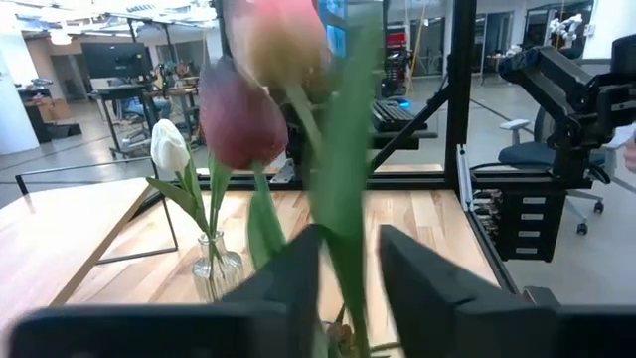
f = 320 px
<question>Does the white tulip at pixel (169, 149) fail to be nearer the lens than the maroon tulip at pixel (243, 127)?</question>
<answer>yes</answer>
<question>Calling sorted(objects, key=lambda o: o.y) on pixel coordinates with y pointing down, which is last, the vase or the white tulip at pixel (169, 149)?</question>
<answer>the vase</answer>
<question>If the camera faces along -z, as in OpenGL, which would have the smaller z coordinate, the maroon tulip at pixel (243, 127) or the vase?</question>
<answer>the vase</answer>
